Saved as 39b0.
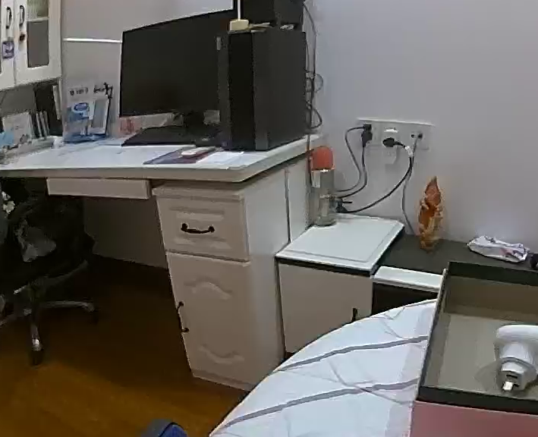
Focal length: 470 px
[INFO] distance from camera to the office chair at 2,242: 147 centimetres
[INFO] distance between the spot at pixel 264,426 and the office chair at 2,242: 147 centimetres
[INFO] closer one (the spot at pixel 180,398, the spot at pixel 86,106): the spot at pixel 180,398
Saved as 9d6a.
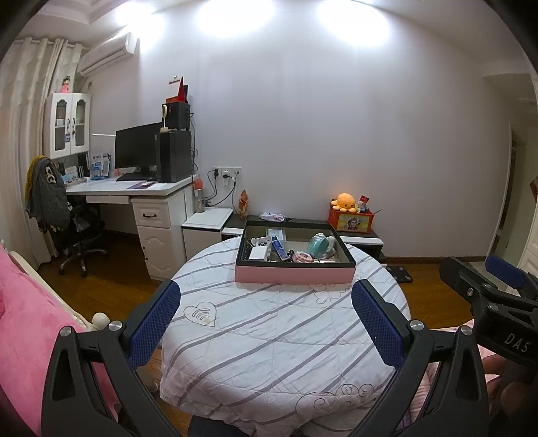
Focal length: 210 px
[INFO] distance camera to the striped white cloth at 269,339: 31 centimetres
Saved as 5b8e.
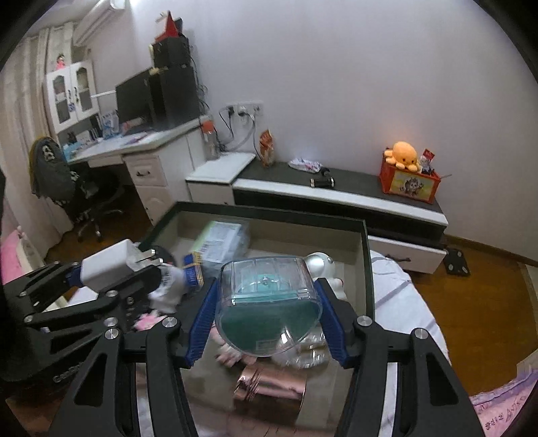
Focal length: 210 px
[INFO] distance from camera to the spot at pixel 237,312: 9 centimetres
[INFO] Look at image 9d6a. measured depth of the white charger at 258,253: 50 centimetres
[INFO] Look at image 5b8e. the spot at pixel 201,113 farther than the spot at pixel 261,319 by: 108 centimetres
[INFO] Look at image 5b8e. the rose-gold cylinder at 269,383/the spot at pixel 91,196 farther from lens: the spot at pixel 91,196
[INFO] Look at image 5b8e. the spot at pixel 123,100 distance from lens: 109 centimetres
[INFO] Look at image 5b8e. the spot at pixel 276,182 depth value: 106 centimetres
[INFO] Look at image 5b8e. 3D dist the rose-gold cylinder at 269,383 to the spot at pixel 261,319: 8 centimetres
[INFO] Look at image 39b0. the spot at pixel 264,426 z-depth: 35 centimetres
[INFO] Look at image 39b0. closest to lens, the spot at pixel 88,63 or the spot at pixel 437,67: the spot at pixel 437,67
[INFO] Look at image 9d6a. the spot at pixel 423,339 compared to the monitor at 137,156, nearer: the spot at pixel 423,339
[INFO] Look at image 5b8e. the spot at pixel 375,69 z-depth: 72 centimetres
